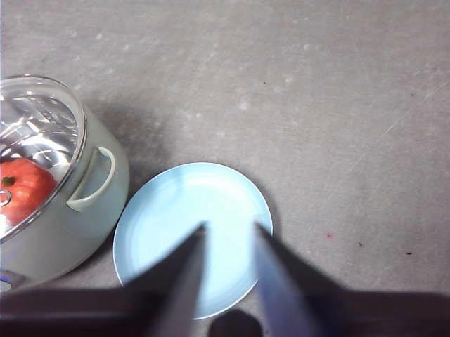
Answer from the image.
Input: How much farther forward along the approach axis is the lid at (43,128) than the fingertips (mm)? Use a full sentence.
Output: The forward distance from the fingertips along the gripper's pointing direction to the lid at (43,128) is 325 millimetres.
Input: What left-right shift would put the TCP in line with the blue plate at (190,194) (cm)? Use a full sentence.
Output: The side-to-side move that centers the gripper on the blue plate at (190,194) is 5.6 centimetres to the left.
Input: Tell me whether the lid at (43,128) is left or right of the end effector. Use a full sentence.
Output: With respect to the fingers, the lid at (43,128) is located on the left.
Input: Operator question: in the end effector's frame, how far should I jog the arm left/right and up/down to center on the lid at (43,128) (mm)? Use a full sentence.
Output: The sideways and vertical offset from the gripper's axis to the lid at (43,128) is 263 millimetres to the left and 38 millimetres down.
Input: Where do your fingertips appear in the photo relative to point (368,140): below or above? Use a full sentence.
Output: The fingertips appear below point (368,140) in the photo.
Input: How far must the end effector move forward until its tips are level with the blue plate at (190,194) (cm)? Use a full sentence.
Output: The axial distance from the jaws to the blue plate at (190,194) is 28.4 centimetres.
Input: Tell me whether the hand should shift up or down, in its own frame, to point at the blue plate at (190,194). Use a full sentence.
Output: To aim directly at the blue plate at (190,194), the end effector must shift, in its own frame, down.
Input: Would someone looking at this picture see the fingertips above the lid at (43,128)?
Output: No.
